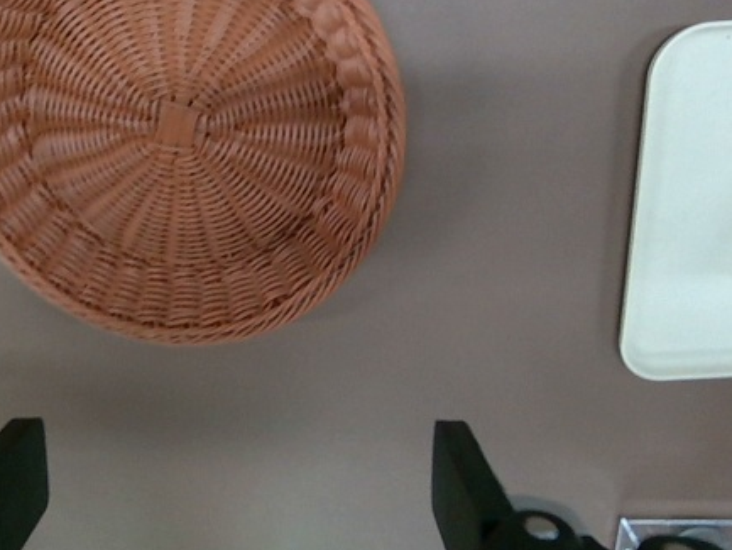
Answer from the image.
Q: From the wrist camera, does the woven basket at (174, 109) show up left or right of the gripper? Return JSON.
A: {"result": "left"}
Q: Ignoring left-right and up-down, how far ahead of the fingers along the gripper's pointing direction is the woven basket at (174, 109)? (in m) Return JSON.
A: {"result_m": 0.29}
